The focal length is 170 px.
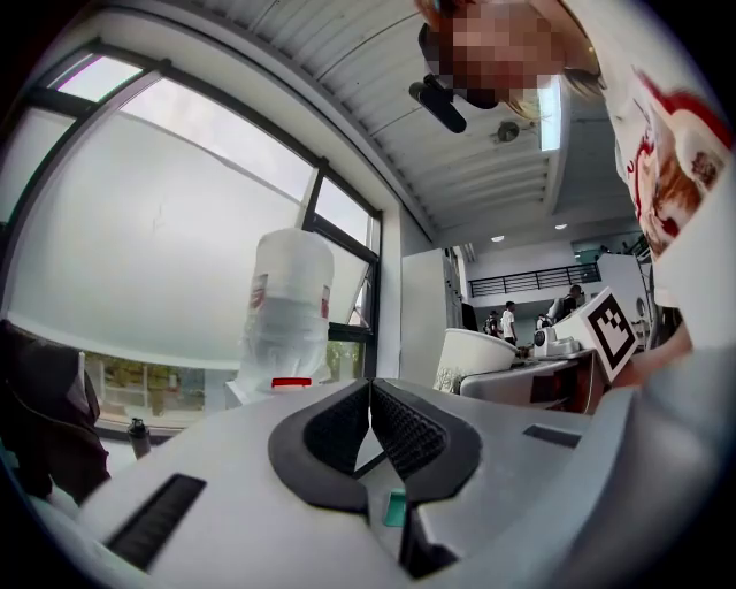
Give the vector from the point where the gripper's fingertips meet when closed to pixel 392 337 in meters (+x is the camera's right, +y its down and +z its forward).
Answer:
(0.221, 0.351, 1.481)

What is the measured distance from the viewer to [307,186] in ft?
4.417

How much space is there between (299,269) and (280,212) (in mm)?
976

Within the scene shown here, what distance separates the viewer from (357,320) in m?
1.719

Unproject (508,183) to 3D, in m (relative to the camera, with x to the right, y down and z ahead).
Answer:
(1.864, -1.480, 1.682)

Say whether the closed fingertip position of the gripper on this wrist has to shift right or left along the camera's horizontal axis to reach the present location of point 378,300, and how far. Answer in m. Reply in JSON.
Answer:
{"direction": "right", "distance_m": 0.102}

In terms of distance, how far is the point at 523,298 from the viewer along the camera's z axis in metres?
3.930

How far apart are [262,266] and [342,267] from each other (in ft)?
3.888

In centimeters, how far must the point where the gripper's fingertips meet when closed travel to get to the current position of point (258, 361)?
41.4

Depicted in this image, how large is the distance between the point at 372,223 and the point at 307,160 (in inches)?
41.45

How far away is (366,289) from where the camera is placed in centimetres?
184.9

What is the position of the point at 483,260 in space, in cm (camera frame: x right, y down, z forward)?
(355.3, -105.7, 471.7)

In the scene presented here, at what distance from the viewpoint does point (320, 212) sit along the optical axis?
4.809ft

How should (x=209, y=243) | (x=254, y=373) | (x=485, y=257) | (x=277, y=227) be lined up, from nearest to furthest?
(x=254, y=373) < (x=209, y=243) < (x=277, y=227) < (x=485, y=257)

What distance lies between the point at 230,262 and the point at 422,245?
97.45 inches

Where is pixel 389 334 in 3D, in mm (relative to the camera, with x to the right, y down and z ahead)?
(200, 378, 1623)

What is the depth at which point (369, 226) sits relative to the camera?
2.100 m

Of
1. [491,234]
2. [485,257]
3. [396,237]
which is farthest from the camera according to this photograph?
[485,257]

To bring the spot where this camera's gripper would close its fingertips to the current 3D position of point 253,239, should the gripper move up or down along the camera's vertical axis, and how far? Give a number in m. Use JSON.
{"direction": "up", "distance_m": 0.410}

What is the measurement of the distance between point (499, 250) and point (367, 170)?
16.300 ft

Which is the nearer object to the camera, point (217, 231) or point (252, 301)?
point (252, 301)

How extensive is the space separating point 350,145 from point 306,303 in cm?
165.7

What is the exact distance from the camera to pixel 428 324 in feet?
4.709

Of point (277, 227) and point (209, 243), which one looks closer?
point (209, 243)

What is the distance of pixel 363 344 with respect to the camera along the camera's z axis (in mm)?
1692

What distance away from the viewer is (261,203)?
1020 millimetres

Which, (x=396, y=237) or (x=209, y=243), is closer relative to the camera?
(x=209, y=243)
